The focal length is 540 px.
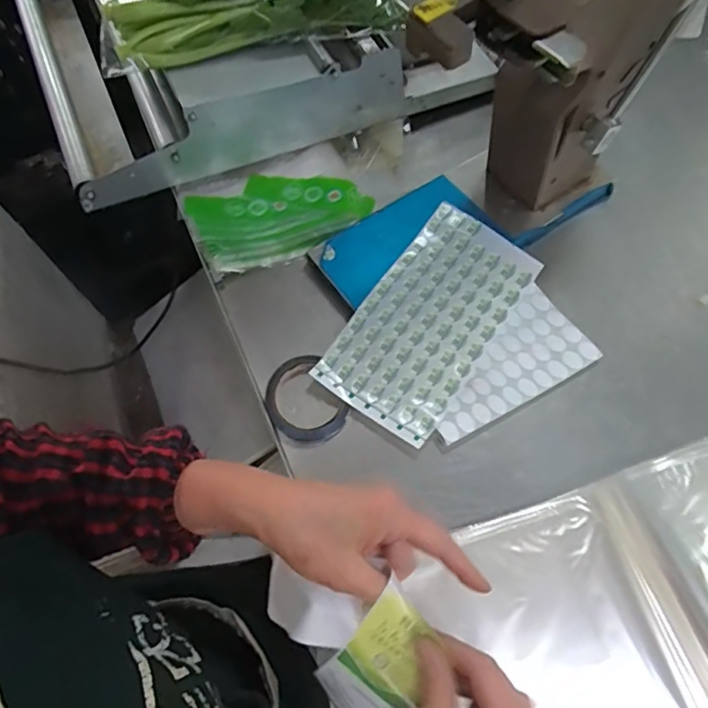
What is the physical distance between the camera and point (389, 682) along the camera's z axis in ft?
1.104

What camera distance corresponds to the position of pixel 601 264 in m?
0.664

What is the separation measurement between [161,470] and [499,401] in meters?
0.357

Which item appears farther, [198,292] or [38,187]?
[198,292]

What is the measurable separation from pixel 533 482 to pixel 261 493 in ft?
1.031

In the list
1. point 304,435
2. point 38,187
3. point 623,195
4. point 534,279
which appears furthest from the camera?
point 38,187

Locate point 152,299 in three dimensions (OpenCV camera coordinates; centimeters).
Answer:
(-46.7, -12.6, 125.2)

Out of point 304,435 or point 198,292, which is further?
point 198,292

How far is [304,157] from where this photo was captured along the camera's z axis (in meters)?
0.692

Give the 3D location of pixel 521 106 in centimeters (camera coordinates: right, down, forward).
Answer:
(17.6, -26.1, 56.9)

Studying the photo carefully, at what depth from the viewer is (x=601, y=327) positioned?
0.627 metres

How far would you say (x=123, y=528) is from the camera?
0.339m

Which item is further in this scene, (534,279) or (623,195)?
(623,195)

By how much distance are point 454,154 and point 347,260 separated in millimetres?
241

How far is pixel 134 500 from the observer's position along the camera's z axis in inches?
12.93

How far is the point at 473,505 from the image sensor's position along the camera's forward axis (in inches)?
20.87

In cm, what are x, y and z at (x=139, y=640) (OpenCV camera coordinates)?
(-12.6, 16.8, 31.8)

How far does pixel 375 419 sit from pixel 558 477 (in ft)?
0.629

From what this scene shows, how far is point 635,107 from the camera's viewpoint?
0.715m

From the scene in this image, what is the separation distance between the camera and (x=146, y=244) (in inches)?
45.08

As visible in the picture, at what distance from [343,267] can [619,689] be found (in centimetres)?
47.1

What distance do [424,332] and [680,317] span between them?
0.312 meters

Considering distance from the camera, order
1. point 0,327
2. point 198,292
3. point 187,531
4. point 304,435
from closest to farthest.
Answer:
1. point 187,531
2. point 304,435
3. point 0,327
4. point 198,292
